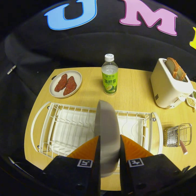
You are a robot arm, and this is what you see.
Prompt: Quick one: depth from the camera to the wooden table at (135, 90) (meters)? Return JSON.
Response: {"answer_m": 0.410}

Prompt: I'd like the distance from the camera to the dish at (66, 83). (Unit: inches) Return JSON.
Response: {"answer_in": 18.4}

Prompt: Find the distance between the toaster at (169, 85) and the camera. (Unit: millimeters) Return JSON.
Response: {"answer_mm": 232}

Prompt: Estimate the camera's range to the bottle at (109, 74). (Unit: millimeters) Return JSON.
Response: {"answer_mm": 292}

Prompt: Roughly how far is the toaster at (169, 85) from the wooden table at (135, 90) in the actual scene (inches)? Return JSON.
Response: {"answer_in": 7.4}

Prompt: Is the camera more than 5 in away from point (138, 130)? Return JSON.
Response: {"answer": true}

